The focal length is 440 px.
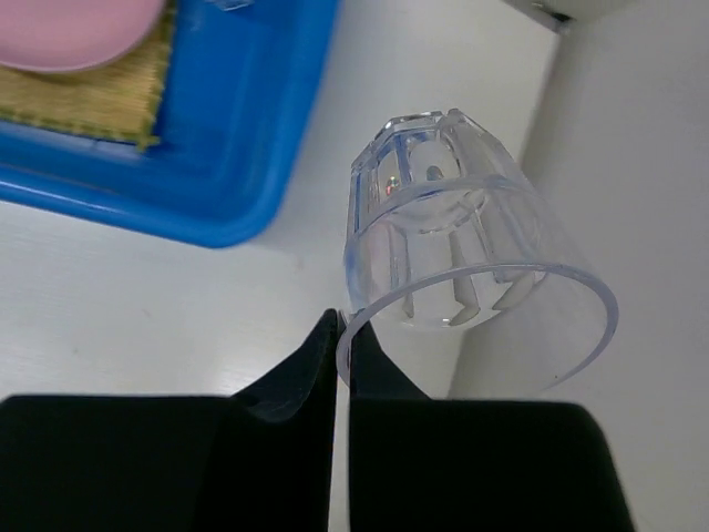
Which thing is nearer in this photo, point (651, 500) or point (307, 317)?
point (651, 500)

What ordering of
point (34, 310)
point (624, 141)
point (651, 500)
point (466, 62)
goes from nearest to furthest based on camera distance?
1. point (651, 500)
2. point (34, 310)
3. point (624, 141)
4. point (466, 62)

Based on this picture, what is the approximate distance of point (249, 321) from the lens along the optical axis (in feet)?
1.527

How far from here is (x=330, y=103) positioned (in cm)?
46.2

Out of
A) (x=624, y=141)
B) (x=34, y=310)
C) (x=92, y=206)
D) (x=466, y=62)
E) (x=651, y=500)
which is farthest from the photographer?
(x=466, y=62)

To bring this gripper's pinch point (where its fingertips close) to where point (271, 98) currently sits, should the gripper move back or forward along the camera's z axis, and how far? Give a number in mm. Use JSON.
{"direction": "forward", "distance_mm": 200}

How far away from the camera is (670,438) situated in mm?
336

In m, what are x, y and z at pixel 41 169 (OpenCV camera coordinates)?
(-0.275, -0.080, 0.366)

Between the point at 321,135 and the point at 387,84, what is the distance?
0.095m

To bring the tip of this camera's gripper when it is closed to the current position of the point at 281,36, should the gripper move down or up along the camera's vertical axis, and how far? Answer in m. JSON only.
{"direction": "up", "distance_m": 0.207}

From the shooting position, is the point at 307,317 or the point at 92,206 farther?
the point at 307,317

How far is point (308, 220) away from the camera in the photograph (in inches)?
18.56

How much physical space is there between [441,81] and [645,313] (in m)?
0.324

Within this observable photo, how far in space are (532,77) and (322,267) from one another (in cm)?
35.6

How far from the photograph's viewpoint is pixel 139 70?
1.259ft

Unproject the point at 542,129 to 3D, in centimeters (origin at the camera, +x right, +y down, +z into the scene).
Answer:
(22.8, -17.1, 55.4)

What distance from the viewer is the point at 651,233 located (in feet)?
1.292

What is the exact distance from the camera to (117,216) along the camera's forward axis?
0.921 ft

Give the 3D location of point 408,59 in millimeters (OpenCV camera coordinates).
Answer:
(49, -228, 484)

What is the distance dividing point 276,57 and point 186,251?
0.670 feet

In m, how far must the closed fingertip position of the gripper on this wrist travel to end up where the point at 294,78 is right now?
0.222

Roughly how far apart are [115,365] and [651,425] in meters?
0.488

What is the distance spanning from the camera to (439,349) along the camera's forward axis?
21.77 inches

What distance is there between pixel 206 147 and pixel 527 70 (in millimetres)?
399

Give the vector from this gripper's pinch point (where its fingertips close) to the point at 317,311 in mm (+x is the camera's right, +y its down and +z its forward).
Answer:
(-47, 36, 341)

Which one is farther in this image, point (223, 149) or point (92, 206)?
point (223, 149)

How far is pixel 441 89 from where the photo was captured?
50.3 centimetres
